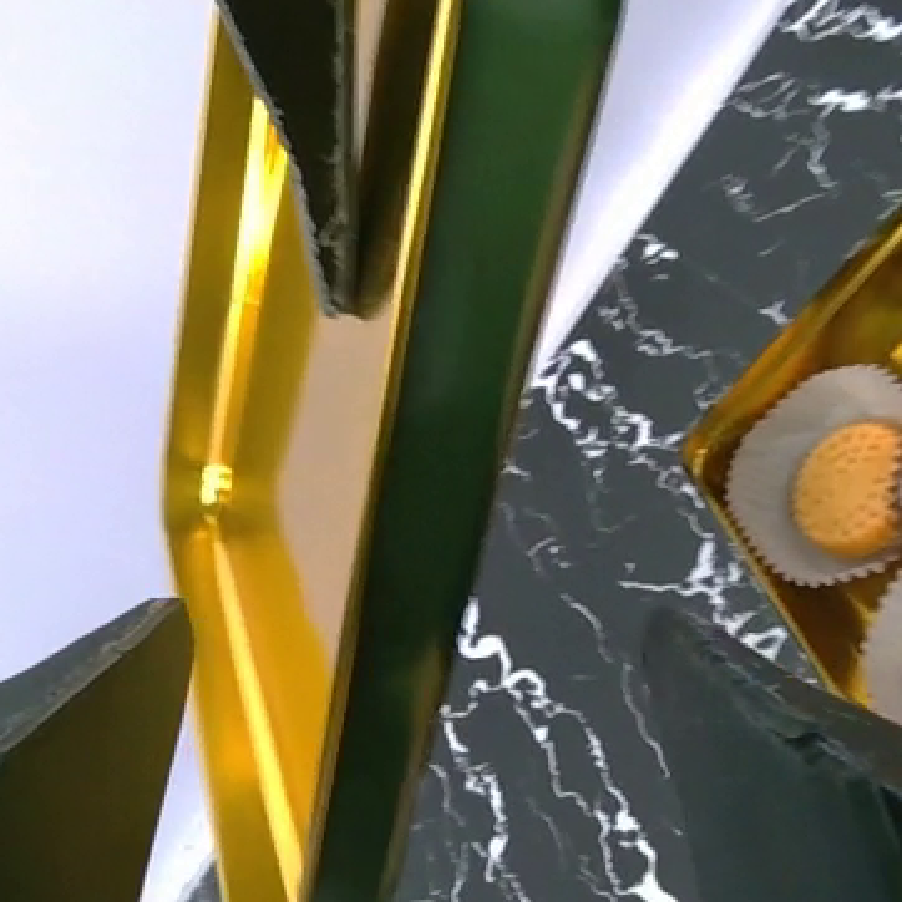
[request] Would at least one of these be false in the camera view: 'the orange cookie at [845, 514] is right of the gripper', 'the gripper is left of the orange cookie'?
[reply] no
[request] If I flick the orange cookie sideways toward whichever left-or-right border of the image is closest, does it go right or left?
[reply] right
